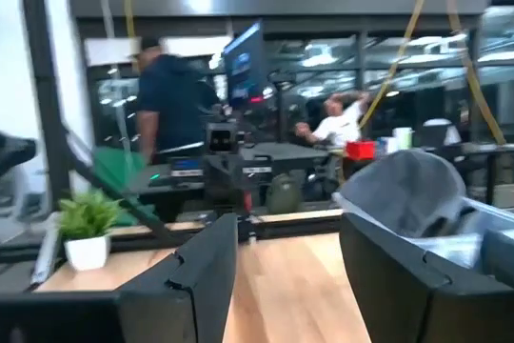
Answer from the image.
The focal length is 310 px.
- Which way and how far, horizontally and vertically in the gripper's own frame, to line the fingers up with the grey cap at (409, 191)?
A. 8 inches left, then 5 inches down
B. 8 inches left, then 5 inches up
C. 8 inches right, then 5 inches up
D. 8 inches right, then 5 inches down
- D
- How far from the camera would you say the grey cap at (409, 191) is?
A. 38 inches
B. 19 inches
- B
